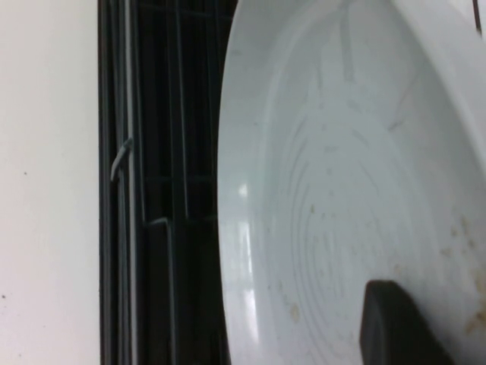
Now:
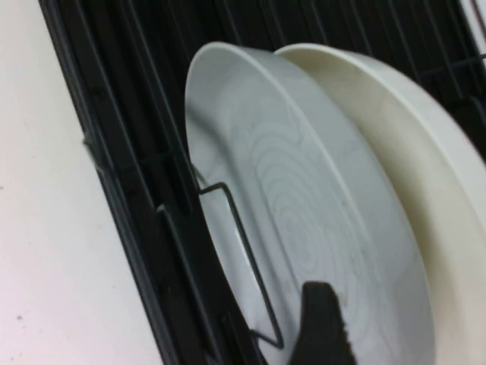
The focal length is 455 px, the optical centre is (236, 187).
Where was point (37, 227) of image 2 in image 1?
[36, 216]
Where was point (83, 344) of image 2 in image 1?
[43, 337]
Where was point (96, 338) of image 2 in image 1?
[58, 336]
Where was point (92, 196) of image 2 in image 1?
[94, 202]
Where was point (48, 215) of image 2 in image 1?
[49, 208]
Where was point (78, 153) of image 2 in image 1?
[94, 160]
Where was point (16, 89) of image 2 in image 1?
[56, 89]
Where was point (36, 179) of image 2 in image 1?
[49, 172]
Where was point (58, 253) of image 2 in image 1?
[48, 245]
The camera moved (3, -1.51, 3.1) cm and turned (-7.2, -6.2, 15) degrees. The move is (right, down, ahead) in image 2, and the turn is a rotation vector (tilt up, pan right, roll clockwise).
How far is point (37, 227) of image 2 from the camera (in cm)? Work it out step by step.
Same point in image 1: (36, 216)
Lens distortion: small
With the camera's turn undone = (36, 216) rotated by (7.2, 6.2, -15) degrees = (99, 202)
Disparity in x = 99 - 37 = 62 px
Pixels from centre = 99 - 236 = -137 px
Depth = (focal length * move right - pixels from centre * move ahead) / disparity = (455 * 3 - (-137) * 3.1) / 62 = (1365 - (-424.7)) / 62 = 1789.7 / 62 = 28.9 cm
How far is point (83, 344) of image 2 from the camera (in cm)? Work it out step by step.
Same point in image 1: (43, 337)
Lens distortion: small
With the camera's turn undone = (43, 337) rotated by (7.2, 6.2, -15) degrees = (139, 307)
Disparity in x = 139 - 83 = 56 px
Pixels from centre = 139 - 236 = -97 px
Depth = (focal length * move right - pixels from centre * move ahead) / disparity = (455 * 3 - (-97) * 3.1) / 56 = (1365 - (-300.7)) / 56 = 1665.7 / 56 = 29.7 cm
